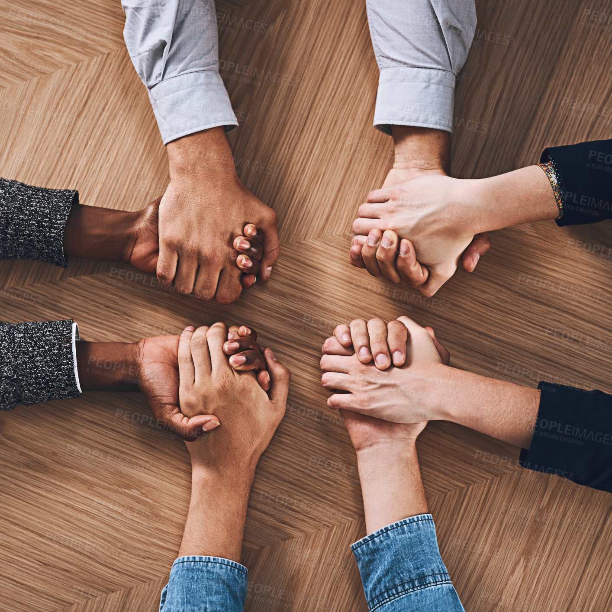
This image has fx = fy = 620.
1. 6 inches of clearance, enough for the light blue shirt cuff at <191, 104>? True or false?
True.
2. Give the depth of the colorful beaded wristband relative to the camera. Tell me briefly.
About 23 inches.
